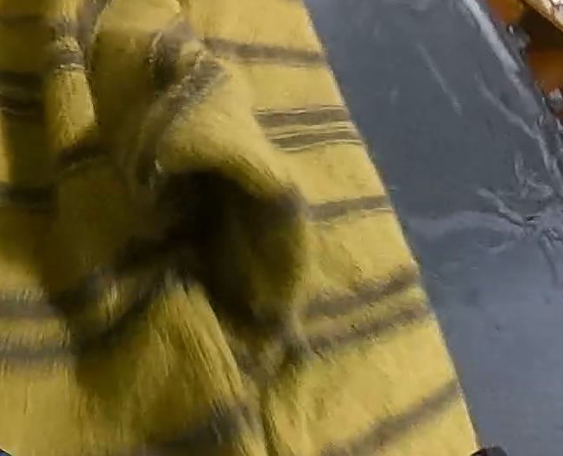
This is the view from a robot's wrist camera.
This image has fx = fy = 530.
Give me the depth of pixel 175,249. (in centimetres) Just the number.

16.3

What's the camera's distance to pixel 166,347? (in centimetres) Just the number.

14.9

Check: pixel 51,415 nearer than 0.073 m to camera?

No.

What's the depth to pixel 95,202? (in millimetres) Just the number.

163

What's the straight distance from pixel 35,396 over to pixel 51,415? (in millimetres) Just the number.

7

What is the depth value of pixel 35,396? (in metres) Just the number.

0.136

